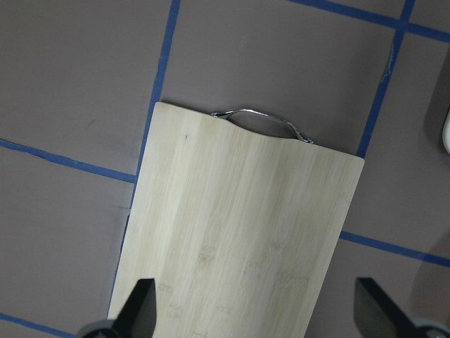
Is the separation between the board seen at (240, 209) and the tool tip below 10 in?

yes

